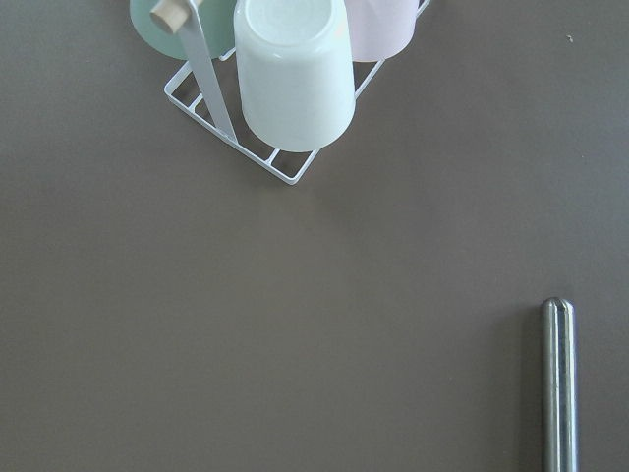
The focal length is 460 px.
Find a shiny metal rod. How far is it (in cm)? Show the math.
Location: (557, 310)
Opposite edges: (543, 385), (576, 384)
Span in the image = √((576 - 543)² + (385 - 384)²) = 33 px
Physical span ≈ 2.4 cm
Depth = focal length · physical span / span in the image = 460 · 2.4 / 33 = 33.5 cm
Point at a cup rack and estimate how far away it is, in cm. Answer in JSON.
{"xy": [200, 64], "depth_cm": 26.6}
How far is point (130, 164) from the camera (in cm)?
37.7
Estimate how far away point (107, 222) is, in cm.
36.9
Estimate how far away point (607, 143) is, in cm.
39.8
